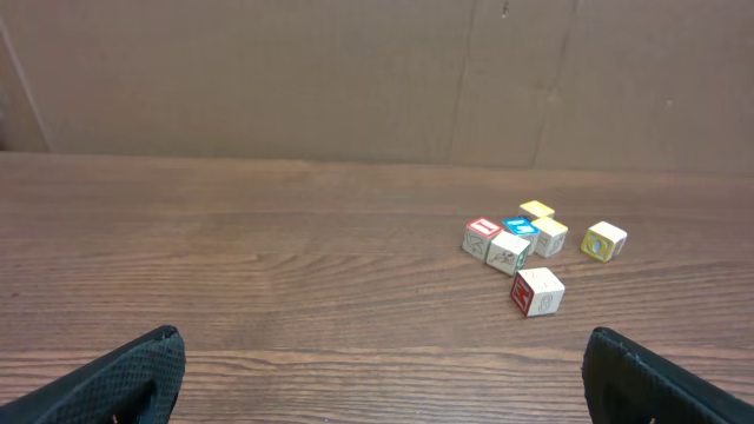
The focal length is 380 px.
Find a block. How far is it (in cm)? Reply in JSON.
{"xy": [537, 290], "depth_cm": 32.5}
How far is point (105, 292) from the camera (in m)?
0.335
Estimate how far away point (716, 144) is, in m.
0.639
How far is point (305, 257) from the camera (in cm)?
39.5
